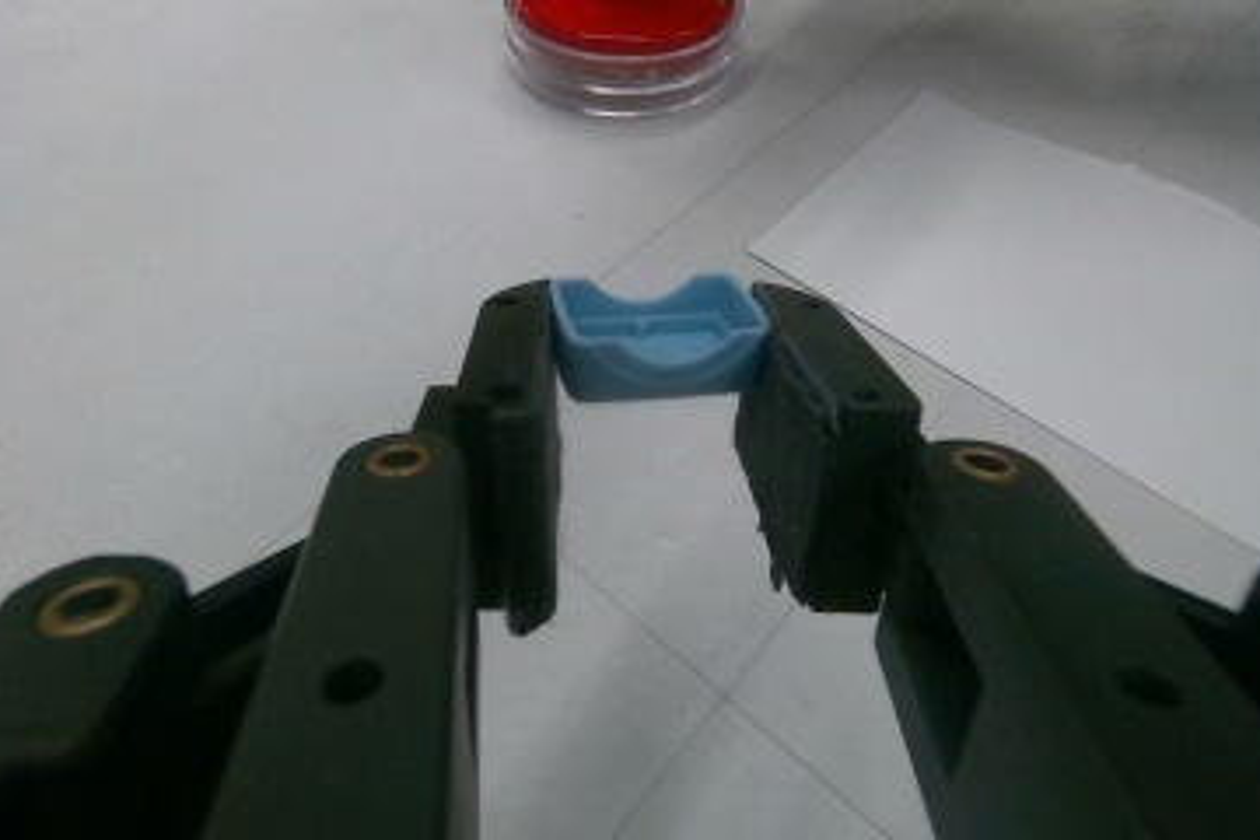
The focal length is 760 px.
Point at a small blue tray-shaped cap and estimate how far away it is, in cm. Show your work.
Location: (673, 344)
Endpoints: (557, 342), (763, 332)
Apparent size = sqrt((763 - 557)^2 + (342 - 332)^2) = 206 px
Physical size ≈ 2.8 cm
Distance = focal length * physical size / apparent size = 760 * 2.8 / 206 = 10.3 cm
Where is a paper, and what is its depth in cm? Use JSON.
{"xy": [1079, 285], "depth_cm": 20.9}
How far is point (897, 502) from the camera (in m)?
0.08
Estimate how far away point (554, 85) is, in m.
0.25
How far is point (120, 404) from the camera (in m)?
0.18
